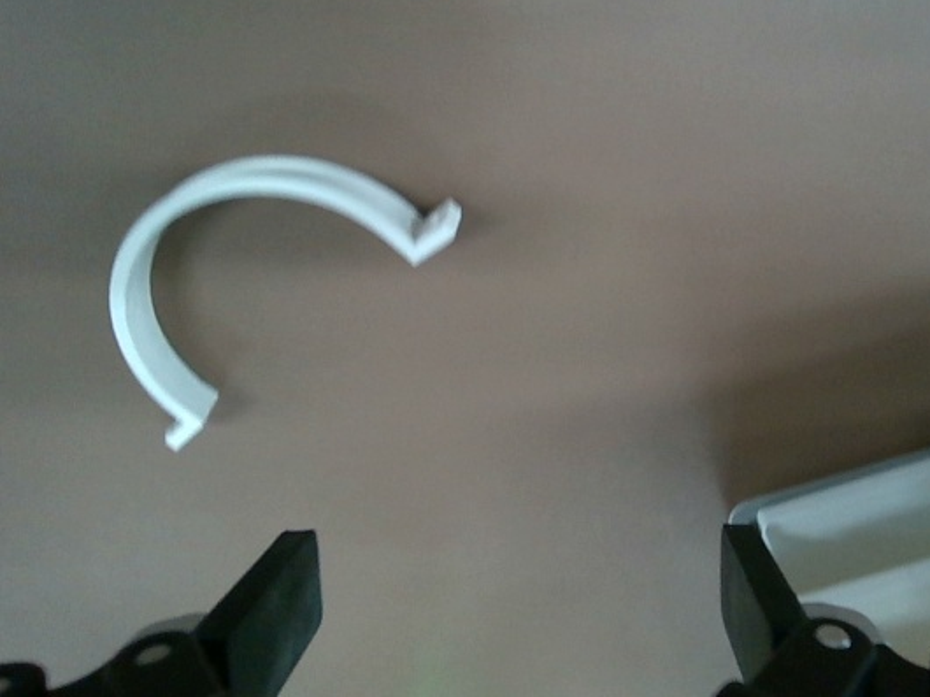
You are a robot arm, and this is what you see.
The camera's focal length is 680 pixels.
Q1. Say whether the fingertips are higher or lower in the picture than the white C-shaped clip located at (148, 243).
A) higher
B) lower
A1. B

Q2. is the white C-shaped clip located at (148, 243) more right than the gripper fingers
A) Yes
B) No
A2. B

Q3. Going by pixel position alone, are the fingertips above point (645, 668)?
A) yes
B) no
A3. A

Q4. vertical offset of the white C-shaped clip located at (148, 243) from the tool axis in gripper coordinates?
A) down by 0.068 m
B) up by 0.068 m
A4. B

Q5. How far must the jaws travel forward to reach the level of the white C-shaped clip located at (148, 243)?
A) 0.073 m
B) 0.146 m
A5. B

